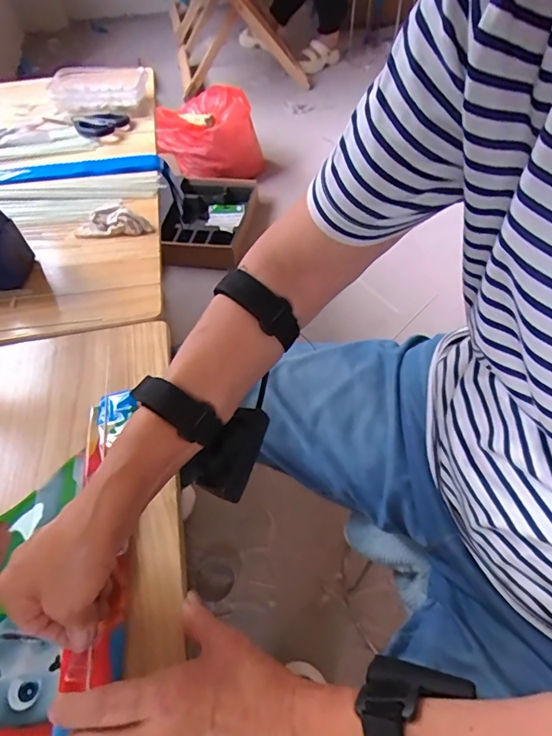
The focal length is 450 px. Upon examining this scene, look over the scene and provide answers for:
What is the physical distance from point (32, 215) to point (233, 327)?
20.80 inches

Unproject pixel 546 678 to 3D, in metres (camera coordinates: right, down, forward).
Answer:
(0.177, 0.204, 0.299)

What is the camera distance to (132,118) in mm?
843

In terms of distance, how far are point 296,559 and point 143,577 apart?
54.5 cm

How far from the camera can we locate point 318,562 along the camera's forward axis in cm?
86.1

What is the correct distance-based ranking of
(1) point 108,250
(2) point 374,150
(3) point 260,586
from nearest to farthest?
1. (2) point 374,150
2. (1) point 108,250
3. (3) point 260,586

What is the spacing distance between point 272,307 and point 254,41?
246.9 centimetres

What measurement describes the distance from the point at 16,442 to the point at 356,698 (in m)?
0.390

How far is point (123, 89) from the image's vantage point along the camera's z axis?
86.8cm

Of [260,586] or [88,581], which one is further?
[260,586]

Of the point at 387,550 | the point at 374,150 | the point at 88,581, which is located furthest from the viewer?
the point at 387,550

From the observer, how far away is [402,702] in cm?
25.9

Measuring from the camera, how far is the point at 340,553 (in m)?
0.862

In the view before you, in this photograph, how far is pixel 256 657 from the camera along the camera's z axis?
30.8 cm

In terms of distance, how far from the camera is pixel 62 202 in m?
0.697

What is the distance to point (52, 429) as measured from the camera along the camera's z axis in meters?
0.470

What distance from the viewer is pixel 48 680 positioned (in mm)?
339

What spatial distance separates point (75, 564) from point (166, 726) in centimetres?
11.0

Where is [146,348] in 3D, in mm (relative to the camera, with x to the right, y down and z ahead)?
(-152, -23, 531)

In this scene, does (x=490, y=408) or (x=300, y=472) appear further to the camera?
(x=300, y=472)

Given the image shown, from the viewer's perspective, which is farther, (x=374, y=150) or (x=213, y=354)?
(x=213, y=354)

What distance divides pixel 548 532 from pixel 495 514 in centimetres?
3.4

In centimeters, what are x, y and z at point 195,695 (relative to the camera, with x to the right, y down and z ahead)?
(-5.0, 20.4, 28.3)
